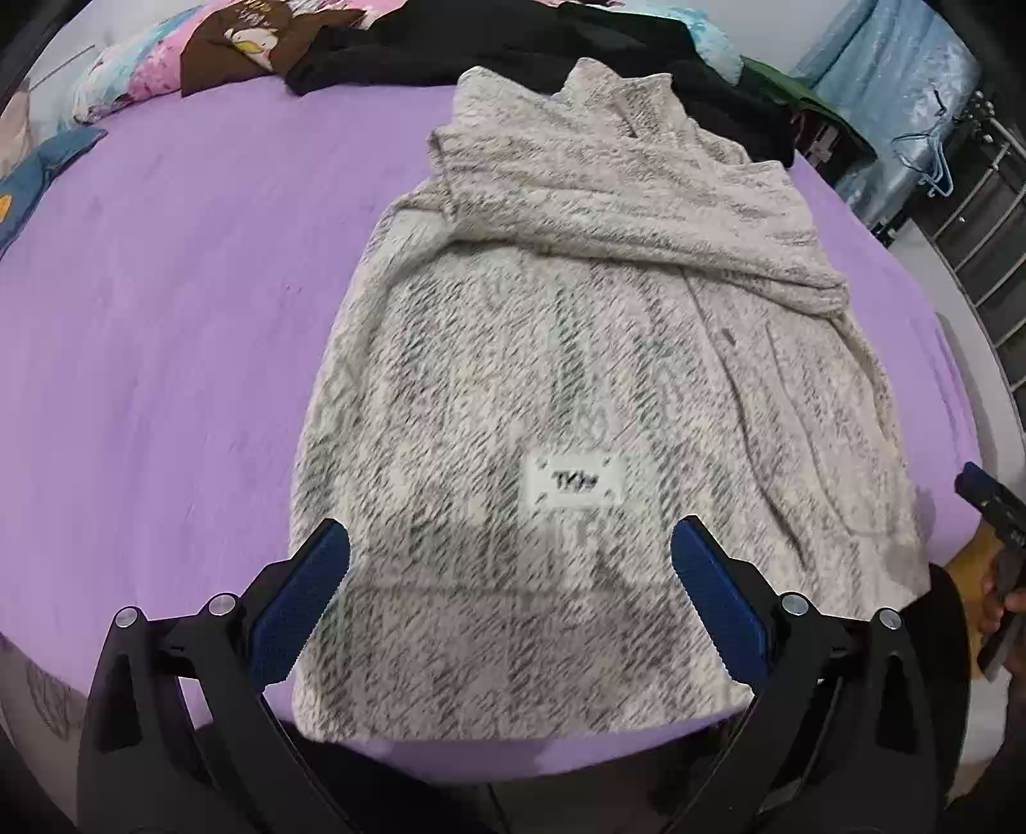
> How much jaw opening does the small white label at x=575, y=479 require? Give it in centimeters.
Around 3.0 cm, I'd say.
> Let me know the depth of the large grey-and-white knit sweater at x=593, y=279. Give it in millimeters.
Around 270 mm.
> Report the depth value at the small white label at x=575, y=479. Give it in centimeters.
20.7 cm.
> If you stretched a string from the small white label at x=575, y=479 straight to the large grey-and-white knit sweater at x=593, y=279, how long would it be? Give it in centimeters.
14.9 cm or so.
